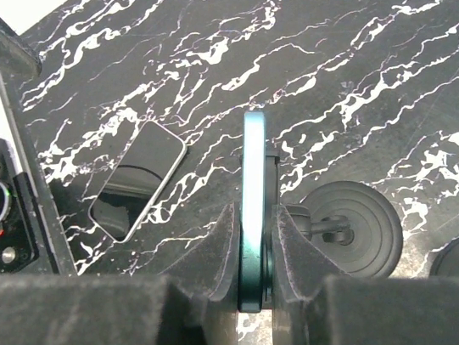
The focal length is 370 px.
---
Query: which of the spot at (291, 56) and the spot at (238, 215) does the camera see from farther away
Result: the spot at (291, 56)
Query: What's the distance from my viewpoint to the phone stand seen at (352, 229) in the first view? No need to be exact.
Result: 15 inches
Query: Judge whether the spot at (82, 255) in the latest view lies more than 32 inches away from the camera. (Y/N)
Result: N
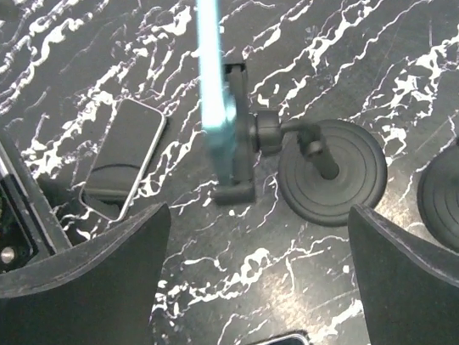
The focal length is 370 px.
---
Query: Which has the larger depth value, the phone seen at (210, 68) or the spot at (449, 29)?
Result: the spot at (449, 29)
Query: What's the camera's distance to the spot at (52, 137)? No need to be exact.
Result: 21 inches
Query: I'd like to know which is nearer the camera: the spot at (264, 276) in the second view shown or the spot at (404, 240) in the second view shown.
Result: the spot at (404, 240) in the second view shown
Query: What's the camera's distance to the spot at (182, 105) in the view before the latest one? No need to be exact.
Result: 19 inches
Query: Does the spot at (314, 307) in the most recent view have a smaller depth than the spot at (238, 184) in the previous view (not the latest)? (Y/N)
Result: Y
